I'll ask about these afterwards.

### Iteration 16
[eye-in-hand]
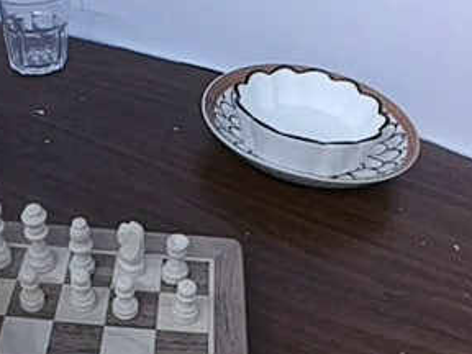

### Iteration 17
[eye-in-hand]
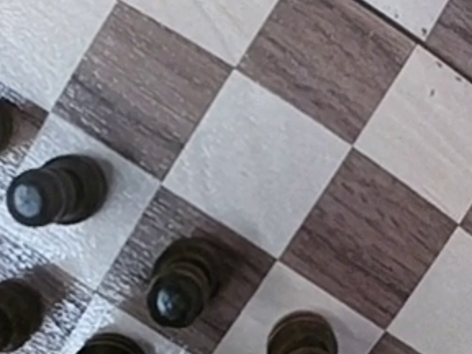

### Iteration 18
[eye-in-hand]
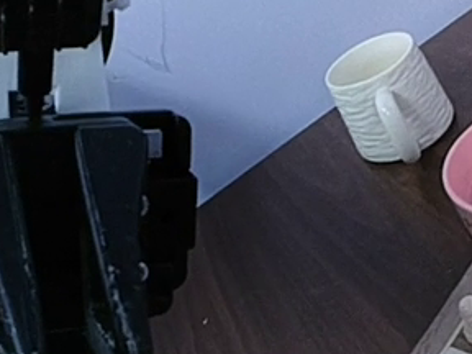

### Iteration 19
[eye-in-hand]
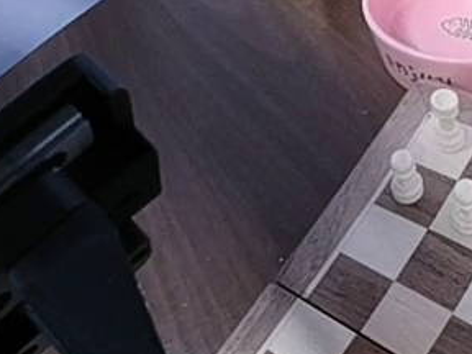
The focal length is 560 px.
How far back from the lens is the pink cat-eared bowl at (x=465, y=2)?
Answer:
About 34.1 cm
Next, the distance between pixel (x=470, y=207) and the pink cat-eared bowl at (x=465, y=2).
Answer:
About 18.4 cm
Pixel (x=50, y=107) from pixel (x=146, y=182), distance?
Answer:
About 3.7 cm
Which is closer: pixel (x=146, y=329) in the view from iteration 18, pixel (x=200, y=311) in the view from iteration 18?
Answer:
Pixel (x=146, y=329) in the view from iteration 18
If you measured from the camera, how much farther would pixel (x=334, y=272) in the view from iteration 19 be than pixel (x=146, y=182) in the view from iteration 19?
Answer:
About 11.7 cm
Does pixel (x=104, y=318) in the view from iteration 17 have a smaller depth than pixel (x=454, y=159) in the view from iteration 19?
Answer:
Yes
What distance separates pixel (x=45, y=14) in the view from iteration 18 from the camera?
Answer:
About 13.7 cm
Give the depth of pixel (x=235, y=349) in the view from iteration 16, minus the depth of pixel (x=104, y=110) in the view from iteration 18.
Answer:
12.5 cm
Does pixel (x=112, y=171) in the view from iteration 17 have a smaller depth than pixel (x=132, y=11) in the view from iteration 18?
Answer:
Yes
